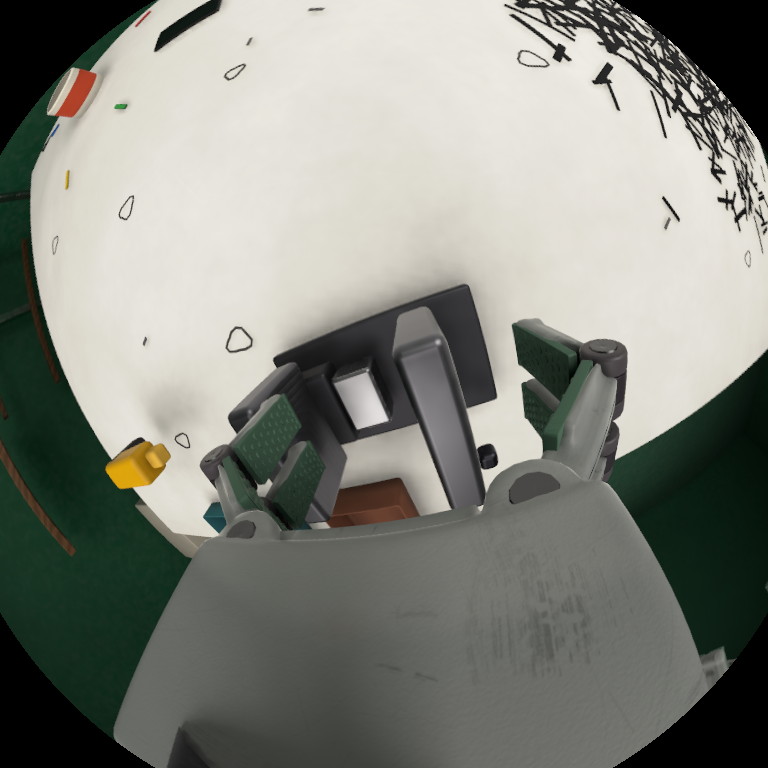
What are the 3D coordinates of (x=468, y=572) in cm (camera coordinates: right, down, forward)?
(1.0, 2.2, 2.5)

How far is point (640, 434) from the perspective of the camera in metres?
0.316

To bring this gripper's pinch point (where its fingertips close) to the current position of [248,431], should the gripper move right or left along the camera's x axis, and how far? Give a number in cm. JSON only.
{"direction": "left", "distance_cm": 6.7}

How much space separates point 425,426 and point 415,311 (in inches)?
3.59

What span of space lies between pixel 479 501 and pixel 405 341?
4.77 inches

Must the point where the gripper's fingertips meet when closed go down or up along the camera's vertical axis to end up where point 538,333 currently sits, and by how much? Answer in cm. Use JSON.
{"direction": "up", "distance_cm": 2.9}

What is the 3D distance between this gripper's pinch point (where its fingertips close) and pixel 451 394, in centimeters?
2.4

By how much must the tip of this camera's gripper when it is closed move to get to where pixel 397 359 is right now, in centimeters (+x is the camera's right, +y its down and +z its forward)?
(-0.5, -2.2, 0.0)

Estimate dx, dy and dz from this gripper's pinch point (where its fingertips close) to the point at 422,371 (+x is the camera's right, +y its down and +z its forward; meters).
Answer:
(0.007, -0.017, 0.000)

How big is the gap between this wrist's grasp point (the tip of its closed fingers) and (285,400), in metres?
0.061

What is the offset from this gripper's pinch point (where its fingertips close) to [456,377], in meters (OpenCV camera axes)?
(0.025, -0.014, 0.004)

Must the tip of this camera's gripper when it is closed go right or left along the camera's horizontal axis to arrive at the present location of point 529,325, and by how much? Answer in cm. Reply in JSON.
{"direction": "right", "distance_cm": 4.7}

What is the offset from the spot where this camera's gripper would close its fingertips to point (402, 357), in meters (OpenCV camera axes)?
(-0.003, -0.023, -0.001)

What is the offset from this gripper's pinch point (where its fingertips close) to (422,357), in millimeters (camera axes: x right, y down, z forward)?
(7, -23, -3)

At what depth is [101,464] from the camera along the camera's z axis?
928mm

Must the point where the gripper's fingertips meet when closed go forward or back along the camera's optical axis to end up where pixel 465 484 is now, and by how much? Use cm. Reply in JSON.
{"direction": "forward", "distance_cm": 3.1}

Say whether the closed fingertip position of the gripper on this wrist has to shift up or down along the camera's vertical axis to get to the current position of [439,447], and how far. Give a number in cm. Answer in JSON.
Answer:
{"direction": "down", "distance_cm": 2.5}

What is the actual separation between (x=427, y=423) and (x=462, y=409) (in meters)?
0.020

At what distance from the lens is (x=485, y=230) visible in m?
0.229

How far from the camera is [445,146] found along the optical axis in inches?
7.59
